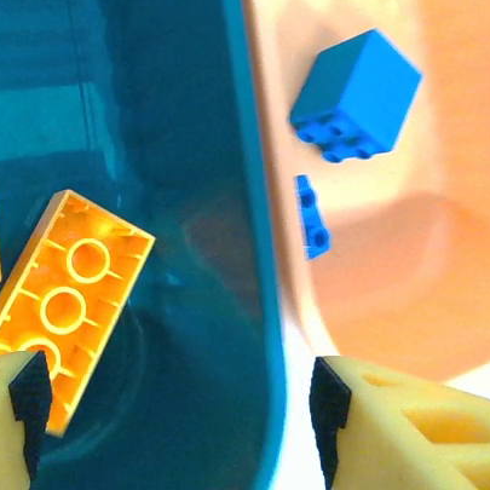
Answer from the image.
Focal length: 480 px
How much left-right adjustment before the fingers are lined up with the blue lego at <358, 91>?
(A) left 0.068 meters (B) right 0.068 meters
(B)
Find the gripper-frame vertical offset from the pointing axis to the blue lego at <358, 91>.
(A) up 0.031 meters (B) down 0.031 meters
(A)
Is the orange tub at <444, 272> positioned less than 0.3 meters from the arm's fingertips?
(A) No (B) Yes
(B)
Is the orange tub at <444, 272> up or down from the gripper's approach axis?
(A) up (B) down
(B)
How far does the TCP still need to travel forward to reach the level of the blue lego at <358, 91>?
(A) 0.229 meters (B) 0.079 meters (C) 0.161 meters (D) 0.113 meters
(D)
